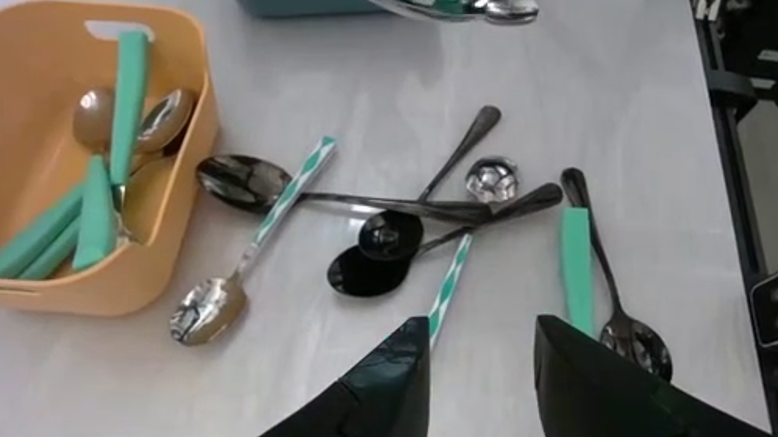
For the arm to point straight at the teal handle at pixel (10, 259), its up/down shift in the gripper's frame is 5.0 cm down.
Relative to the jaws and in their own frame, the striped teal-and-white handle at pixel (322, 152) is 8.9 cm to the left, 0.1 cm up and 27.7 cm forward.
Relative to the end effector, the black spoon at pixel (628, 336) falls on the right.
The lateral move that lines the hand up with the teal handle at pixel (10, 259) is 26.5 cm to the left.
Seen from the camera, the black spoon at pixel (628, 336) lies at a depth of 31.1 cm.
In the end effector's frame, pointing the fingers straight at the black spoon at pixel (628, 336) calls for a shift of 11.2 cm to the right and 9.8 cm down.
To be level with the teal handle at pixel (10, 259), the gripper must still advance 18.7 cm.
